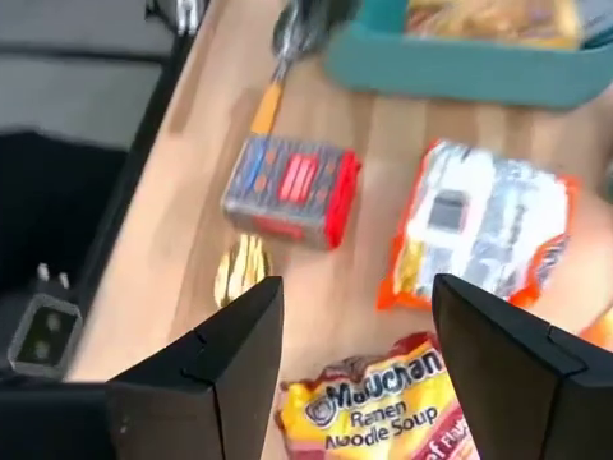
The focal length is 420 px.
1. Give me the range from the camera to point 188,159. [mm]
360 mm
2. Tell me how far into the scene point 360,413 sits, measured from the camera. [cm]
22.2 cm
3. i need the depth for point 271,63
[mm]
393 mm
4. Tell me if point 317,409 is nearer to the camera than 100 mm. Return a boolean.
False
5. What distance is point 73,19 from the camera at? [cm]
46.3 cm
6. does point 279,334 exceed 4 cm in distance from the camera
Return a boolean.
True
